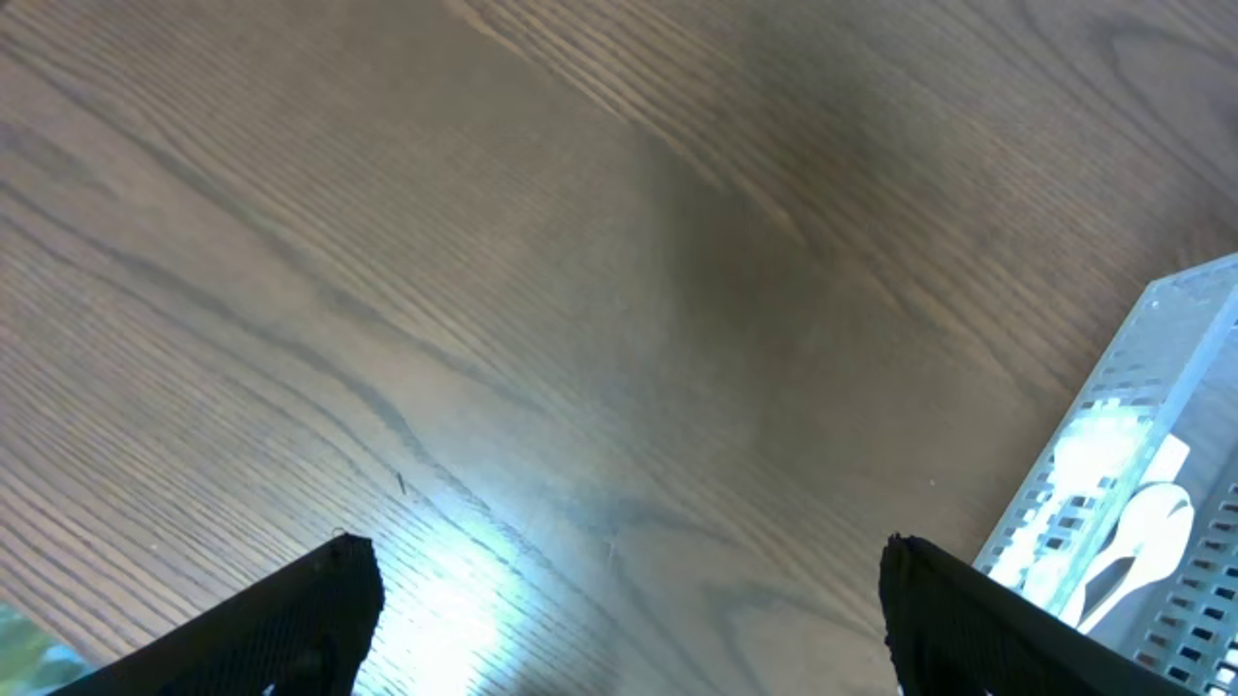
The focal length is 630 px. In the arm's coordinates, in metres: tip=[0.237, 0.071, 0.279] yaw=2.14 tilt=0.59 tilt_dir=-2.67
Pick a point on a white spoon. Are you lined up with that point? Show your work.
White spoon: at (1157, 559)
Going straight down, the gripper lands at: (590, 464)
Gap right in the image: about 0.341 m
Gap up in the image: about -0.055 m
Image right, in the arm's axes = (cos(yaw), sin(yaw)) = (cos(2.14), sin(2.14)) = (-0.539, 0.842)
Image up, in the arm's axes = (-sin(yaw), cos(yaw)) = (-0.842, -0.539)
Move = gap right * image right + gap up * image up = 0.341 * (-0.539, 0.842) + (-0.055) * (-0.842, -0.539) = (-0.137, 0.317) m
Target = tip + move = (0.237, 0.071) + (-0.137, 0.317) = (0.100, 0.388) m
Length of the move = sqrt((-0.137)^2 + 0.317^2) = 0.345 m
Lined up (within 0.02 m)? 0.345 >= 0.02, so no
